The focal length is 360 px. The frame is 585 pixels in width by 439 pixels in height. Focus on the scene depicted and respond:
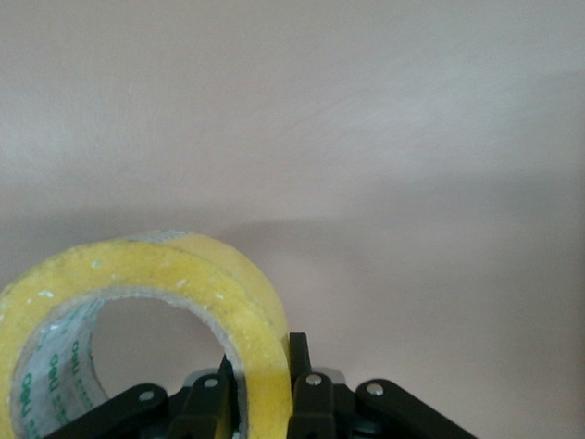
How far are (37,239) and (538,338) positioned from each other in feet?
1.174

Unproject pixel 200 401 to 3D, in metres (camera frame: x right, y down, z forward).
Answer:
(-0.027, 0.054, 0.106)

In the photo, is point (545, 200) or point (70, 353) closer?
point (70, 353)

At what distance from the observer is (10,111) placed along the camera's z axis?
21.5cm

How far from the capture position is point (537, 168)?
0.248m

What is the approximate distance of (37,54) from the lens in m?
0.213

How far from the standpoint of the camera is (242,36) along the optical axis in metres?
0.221

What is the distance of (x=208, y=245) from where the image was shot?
0.142m

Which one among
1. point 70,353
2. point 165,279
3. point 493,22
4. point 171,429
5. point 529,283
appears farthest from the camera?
point 529,283

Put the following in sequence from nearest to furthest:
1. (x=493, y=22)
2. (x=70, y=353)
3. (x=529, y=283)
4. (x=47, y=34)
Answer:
(x=70, y=353)
(x=47, y=34)
(x=493, y=22)
(x=529, y=283)

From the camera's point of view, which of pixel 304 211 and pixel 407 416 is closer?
pixel 407 416

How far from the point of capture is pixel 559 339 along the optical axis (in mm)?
267

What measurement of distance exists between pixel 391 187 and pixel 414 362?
0.129m

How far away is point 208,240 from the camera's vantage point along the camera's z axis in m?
0.155

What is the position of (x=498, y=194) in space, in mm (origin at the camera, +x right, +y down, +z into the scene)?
(144, -17, 249)

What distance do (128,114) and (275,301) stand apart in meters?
0.152

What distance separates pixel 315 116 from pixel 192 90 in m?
0.079

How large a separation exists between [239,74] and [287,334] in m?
0.161

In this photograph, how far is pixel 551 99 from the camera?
24.3cm

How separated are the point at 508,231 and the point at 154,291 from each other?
242 mm

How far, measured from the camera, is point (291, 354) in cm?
13.8

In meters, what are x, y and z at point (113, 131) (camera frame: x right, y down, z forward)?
(-0.111, -0.055, 0.222)
